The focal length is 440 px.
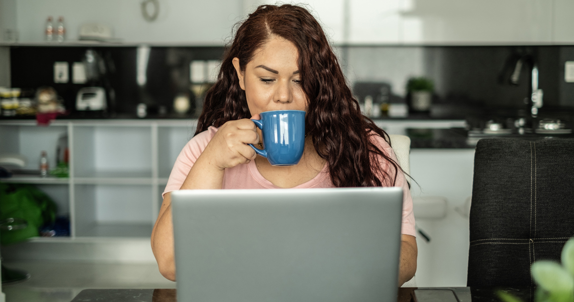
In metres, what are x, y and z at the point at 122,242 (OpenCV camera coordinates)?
(-1.13, 0.63, 3.02)

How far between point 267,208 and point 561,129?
2.39 m

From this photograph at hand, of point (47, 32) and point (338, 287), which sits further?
point (47, 32)

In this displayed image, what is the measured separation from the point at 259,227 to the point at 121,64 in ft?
11.2

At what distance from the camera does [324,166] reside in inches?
42.6

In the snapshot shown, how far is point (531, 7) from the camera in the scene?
10.3ft

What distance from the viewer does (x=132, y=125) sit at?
297cm

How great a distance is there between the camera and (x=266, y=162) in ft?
3.57

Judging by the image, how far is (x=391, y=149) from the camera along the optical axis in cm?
109

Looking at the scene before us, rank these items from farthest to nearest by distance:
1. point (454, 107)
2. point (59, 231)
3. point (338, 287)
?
point (454, 107)
point (59, 231)
point (338, 287)

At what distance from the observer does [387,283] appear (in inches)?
19.1

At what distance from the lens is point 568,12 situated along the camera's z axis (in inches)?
124

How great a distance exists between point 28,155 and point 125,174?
2.85 feet

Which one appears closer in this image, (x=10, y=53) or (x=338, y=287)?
(x=338, y=287)

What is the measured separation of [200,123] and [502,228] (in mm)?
788

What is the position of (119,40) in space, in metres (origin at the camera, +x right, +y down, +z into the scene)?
(-1.25, -0.83, 3.29)

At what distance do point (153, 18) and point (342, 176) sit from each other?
2.84m

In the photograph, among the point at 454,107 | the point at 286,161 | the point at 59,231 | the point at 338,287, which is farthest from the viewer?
the point at 454,107

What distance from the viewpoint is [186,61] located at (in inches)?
139

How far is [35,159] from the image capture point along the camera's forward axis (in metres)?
3.43

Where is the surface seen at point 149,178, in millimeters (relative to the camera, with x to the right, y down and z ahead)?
(-939, 188, 3014)

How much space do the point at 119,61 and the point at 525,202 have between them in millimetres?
3278

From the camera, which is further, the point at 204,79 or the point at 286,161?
the point at 204,79
